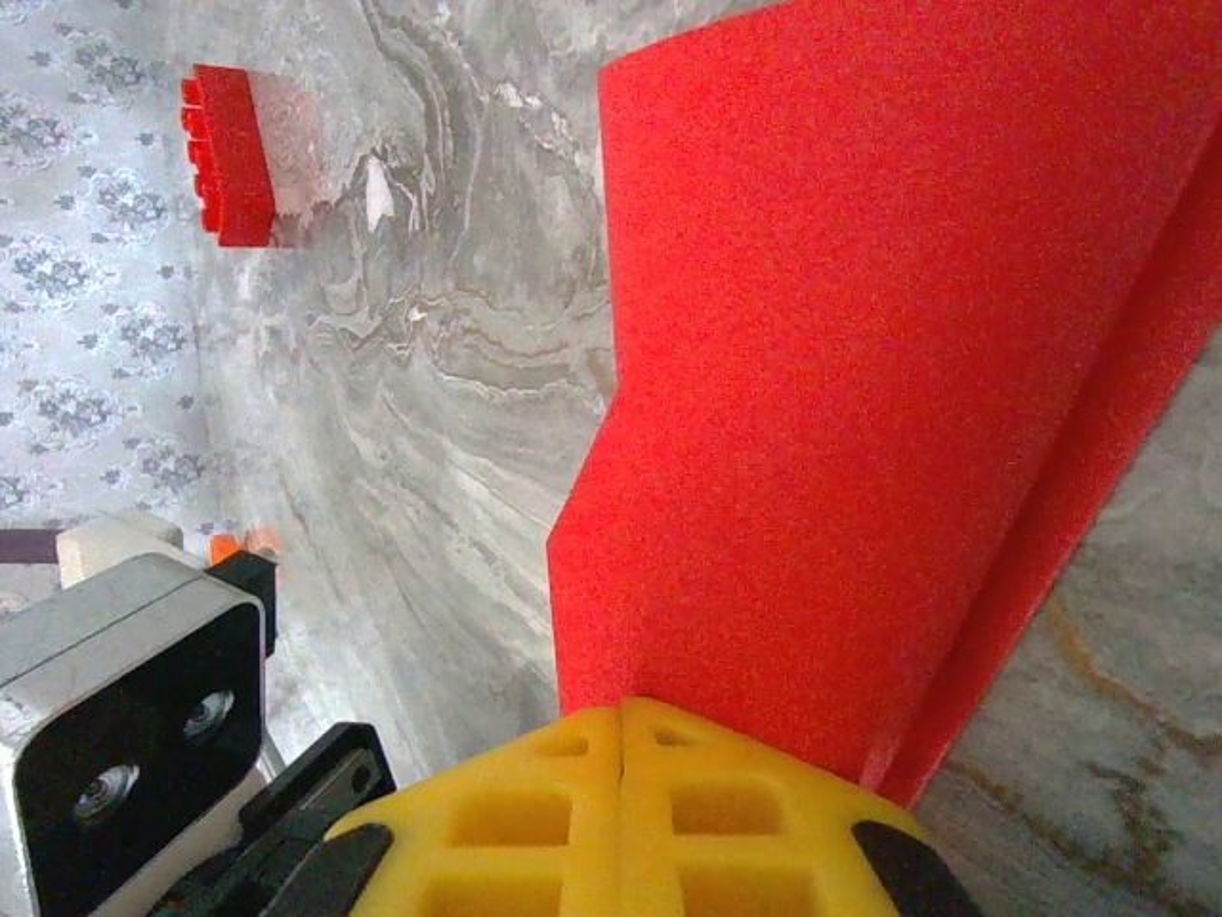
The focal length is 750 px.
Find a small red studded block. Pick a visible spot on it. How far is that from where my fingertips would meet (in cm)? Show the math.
Where the fingertips would meet: pixel (622, 741), depth ≈ 9.3 cm
Small red studded block: pixel (226, 157), depth ≈ 28.6 cm
Forward = object depth - fingertip depth = 28.6 - 9.3 = 19.3 cm
Right of the fingertips ≈ -15.1 cm
Down from the fingertips ≈ -15.2 cm
Distance = √(forward² + right² + down²) = √(19.3² + (-15.1)² + (-15.2)²) = 28.8 cm
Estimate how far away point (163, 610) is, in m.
0.116
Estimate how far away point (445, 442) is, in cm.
17.5
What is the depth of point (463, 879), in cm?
5.9
